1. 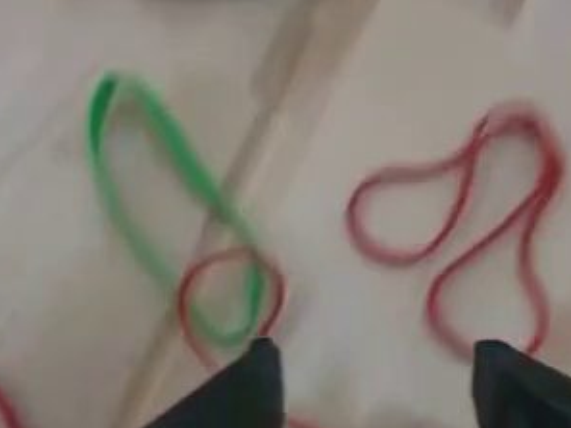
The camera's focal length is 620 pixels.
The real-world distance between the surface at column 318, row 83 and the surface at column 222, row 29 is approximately 3.2 cm.
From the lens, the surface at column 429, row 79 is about 19.2 cm away.
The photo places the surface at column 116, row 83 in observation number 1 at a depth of 17.9 cm.
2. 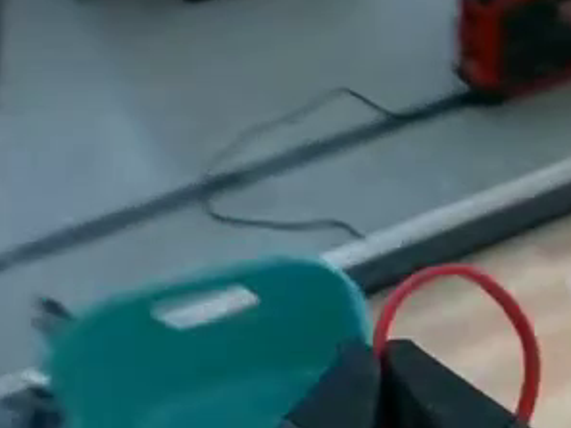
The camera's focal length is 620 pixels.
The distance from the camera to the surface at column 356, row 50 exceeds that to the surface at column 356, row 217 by 48.0 cm.
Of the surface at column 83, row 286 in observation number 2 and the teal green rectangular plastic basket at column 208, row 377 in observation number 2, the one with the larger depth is the surface at column 83, row 286 in observation number 2.
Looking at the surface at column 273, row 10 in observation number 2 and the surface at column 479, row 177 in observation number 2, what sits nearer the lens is the surface at column 479, row 177 in observation number 2.
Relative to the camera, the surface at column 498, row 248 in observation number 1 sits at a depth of 17.8 cm.
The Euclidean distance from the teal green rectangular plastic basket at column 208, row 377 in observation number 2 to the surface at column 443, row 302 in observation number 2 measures 13.4 cm.
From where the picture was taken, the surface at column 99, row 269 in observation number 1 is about 16.3 cm away.
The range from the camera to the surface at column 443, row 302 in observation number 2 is 34.2 cm.
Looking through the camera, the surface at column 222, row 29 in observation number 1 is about 18.9 cm away.
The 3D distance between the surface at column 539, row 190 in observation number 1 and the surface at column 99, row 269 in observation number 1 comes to 12.9 cm.
